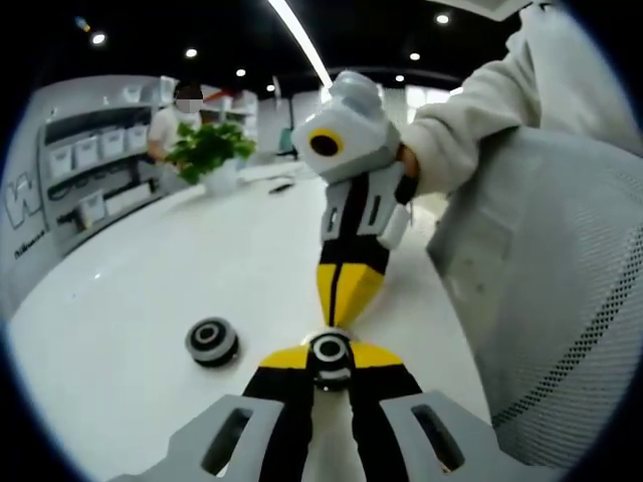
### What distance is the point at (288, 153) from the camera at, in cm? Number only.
188.5

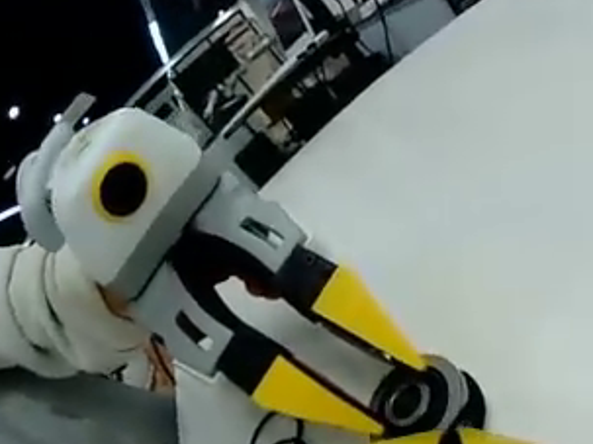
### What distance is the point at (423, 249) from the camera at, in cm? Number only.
22.2

